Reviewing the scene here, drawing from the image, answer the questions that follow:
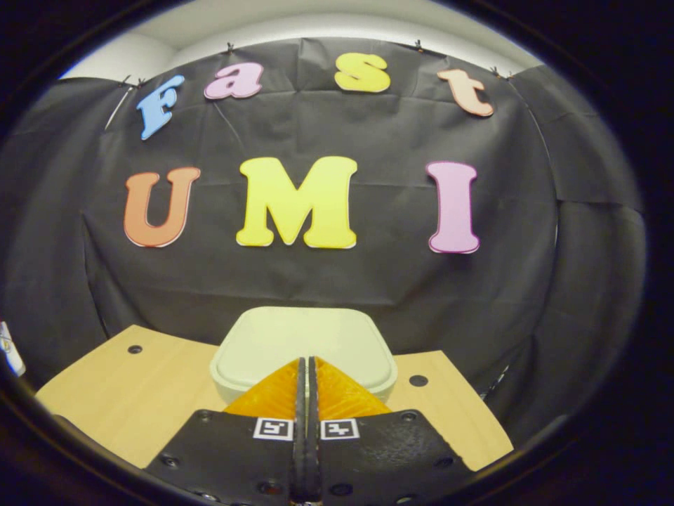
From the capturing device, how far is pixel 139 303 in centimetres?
55.6

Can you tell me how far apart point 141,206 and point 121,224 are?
0.120 meters

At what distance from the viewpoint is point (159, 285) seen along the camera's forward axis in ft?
1.829

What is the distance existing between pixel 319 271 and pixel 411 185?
15.00 inches

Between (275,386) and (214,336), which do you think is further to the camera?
(214,336)

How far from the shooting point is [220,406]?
1.119ft

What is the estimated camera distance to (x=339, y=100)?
0.565 meters

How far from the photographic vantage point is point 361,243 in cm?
61.8

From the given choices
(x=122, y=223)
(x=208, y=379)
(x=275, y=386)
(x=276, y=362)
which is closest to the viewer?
(x=275, y=386)

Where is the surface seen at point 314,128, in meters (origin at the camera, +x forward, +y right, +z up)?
(0.583, -0.055, 0.428)

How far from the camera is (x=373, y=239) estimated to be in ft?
2.015

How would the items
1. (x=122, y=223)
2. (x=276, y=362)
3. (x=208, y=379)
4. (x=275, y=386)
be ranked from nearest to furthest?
1. (x=275, y=386)
2. (x=276, y=362)
3. (x=208, y=379)
4. (x=122, y=223)

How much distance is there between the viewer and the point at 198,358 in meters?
0.503

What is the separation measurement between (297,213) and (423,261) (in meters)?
0.384

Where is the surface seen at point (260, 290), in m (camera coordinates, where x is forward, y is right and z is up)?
(0.620, -0.221, -0.125)

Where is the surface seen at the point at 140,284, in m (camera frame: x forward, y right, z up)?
(0.545, -0.677, -0.121)

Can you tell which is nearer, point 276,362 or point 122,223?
point 276,362

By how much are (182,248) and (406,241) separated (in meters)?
0.661

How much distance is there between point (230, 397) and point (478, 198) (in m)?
0.739

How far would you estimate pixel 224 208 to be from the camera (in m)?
0.586

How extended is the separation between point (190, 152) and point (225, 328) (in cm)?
67.3

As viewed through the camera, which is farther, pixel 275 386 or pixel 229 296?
pixel 229 296

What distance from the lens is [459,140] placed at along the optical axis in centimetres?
54.1
